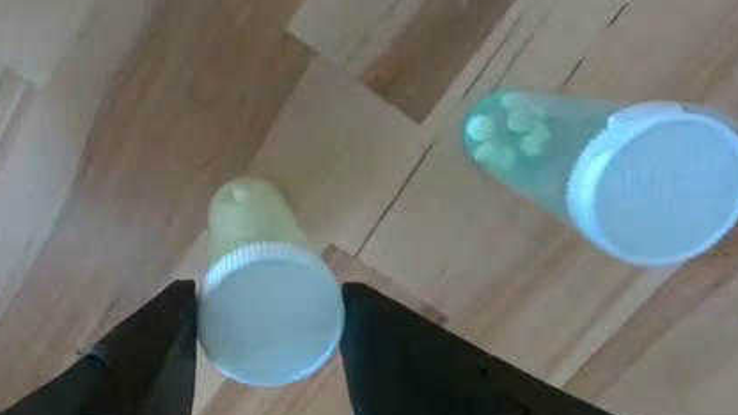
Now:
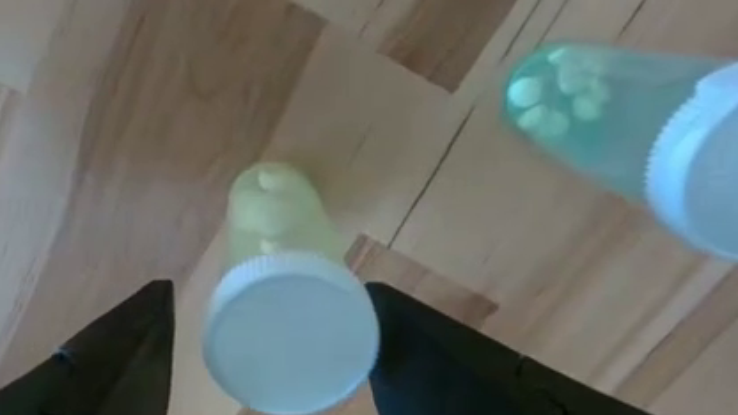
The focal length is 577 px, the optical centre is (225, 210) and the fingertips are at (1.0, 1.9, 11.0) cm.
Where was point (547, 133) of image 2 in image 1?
[497, 164]
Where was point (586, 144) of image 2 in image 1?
[528, 174]
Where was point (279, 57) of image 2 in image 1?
[272, 79]
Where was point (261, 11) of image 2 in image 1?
[261, 36]
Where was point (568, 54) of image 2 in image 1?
[518, 98]
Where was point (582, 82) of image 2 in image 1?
[528, 123]
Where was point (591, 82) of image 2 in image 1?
[535, 123]
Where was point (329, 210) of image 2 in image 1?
[301, 223]
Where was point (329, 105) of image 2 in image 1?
[311, 125]
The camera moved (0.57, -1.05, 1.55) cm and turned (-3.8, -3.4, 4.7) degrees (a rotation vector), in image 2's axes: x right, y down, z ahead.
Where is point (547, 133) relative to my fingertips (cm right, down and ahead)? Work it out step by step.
Match in image 1: (497, 164)
Lens distortion: small
Without the rotation = (497, 164) rotated by (3.8, 3.4, -4.7) degrees = (536, 99)
Shift in y = 99 - 133 = -34 px
Pixels from centre = 99 - 210 = -111 px
Depth = (focal length * move down - pixels from centre * move ahead) / shift = (577 * (-1.05) - (-111) * 1.55) / (-34) = (-605.85 - (-172.05)) / (-34) = -433.8 / (-34) = 12.8 cm
Right of the camera = (x - centre x) * depth / focal length = (547 - 225) * 12.8 / 577 = 7.1 cm
Down from the camera = (y - centre y) * depth / focal length = (133 - 210) * 12.8 / 577 = -1.7 cm
From the fingertips = (right, down, depth) - fingertips = (7.1, -1.7, 12.8) - (1.0, 1.9, 11.0) = (6.1, -3.6, 1.8) cm
Between the fingers? no
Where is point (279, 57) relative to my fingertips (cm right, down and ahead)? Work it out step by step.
Match in image 1: (272, 79)
Lens distortion: small
Without the rotation = (272, 79) rotated by (3.8, 3.4, -4.7) degrees = (295, 32)
Shift in y = 32 - 57 = -25 px
Pixels from centre = 32 - 210 = -178 px
Depth = (focal length * move down - pixels from centre * move ahead) / shift = (577 * (-1.05) - (-178) * 1.55) / (-25) = (-605.85 - (-275.9)) / (-25) = -329.95 / (-25) = 13.2 cm
Right of the camera = (x - centre x) * depth / focal length = (279 - 225) * 13.2 / 577 = 1.2 cm
Down from the camera = (y - centre y) * depth / focal length = (57 - 210) * 13.2 / 577 = -3.5 cm
From the fingertips = (right, down, depth) - fingertips = (1.2, -3.5, 13.2) - (1.0, 1.9, 11.0) = (0.2, -5.4, 2.2) cm
Between the fingers? no
